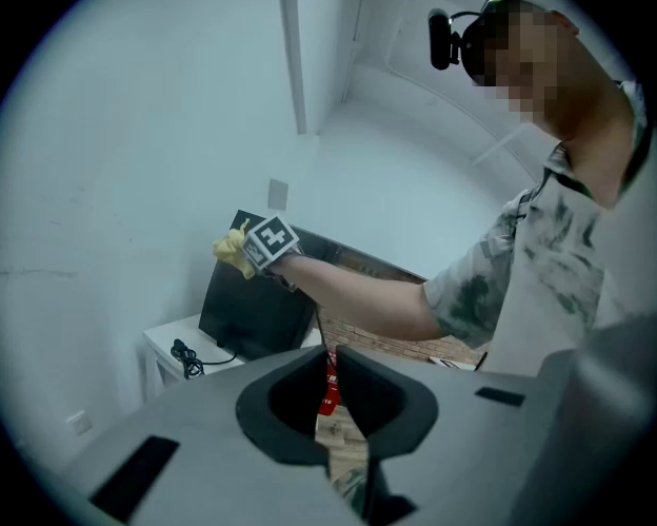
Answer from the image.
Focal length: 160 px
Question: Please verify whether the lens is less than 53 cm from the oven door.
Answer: I can't see the oven door here.

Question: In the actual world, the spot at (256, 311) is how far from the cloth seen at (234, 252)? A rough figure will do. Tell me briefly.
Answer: Best guess: 20 cm.

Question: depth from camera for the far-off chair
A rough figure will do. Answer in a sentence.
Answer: I can't find the far-off chair in this picture.

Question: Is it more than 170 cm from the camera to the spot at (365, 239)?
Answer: Nope.

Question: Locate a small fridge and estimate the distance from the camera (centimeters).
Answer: This photo doesn't show any small fridge.

